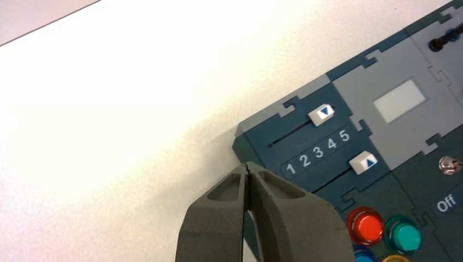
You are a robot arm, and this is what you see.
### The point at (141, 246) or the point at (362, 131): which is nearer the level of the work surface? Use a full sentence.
Of the point at (141, 246) and the point at (362, 131), the point at (141, 246) is lower.

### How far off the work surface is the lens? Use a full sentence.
The lens's height over the work surface is 29.9 cm.

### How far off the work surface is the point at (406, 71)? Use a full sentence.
The point at (406, 71) is 8.5 cm above the work surface.

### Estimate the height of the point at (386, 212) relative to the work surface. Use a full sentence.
The point at (386, 212) is 8.6 cm above the work surface.

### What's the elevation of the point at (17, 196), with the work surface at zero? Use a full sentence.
Measured up from the work surface, the point at (17, 196) is at 0.0 cm.

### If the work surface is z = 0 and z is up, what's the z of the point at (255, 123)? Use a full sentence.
Relative to the work surface, the height of the point at (255, 123) is 8.6 cm.

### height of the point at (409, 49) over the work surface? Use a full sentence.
The point at (409, 49) is 8.5 cm above the work surface.

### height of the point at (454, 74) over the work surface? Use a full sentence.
Measured up from the work surface, the point at (454, 74) is at 8.5 cm.

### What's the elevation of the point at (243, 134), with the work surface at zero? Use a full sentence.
Relative to the work surface, the height of the point at (243, 134) is 8.5 cm.

